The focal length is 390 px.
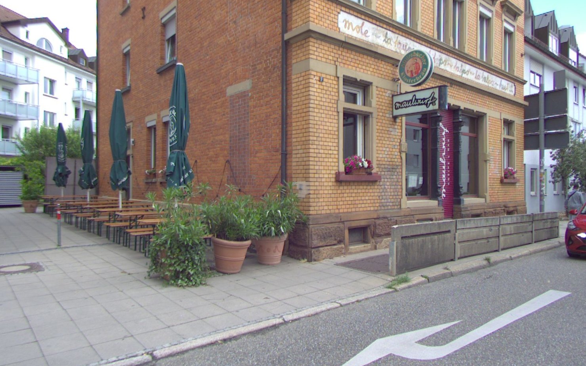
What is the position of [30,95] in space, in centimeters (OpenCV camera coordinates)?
(-2438, -782, 3538)

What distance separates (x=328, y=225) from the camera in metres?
7.89

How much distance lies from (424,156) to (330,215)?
4636mm

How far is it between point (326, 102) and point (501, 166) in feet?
28.2

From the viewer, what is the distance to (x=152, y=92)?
1367 centimetres

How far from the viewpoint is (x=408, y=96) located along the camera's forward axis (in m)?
9.22

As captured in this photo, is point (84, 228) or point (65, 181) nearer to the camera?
point (84, 228)

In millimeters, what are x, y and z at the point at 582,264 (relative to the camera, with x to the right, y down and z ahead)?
(5758, 1564, 8153)

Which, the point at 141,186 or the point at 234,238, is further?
the point at 141,186

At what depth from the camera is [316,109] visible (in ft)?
25.5

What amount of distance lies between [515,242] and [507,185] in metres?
4.62

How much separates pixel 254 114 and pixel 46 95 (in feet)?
120

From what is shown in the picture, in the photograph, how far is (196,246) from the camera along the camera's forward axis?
881 centimetres

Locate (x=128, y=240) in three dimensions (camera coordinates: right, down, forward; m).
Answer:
(-4.11, 1.38, 9.67)

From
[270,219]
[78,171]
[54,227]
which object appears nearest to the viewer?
[270,219]

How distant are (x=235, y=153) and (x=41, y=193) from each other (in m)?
12.9

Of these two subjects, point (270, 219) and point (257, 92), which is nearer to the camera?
point (270, 219)

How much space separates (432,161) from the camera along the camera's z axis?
11100mm

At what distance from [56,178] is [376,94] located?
13828mm

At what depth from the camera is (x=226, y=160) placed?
1000 centimetres

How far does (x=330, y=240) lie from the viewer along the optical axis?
311 inches

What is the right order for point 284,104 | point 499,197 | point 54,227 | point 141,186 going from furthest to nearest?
point 141,186, point 499,197, point 54,227, point 284,104

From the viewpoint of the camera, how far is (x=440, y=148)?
11.0m
